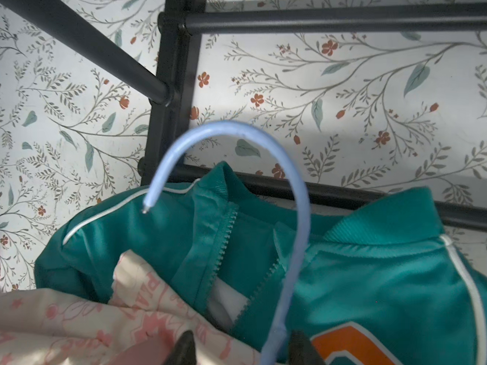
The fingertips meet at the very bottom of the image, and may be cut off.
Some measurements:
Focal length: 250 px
the teal jacket at (383, 306) distance along gripper axis (cm)	3.6
the teal jacket at (383, 306) left-right offset from the jaws (cm; count left as positive)	-7.4
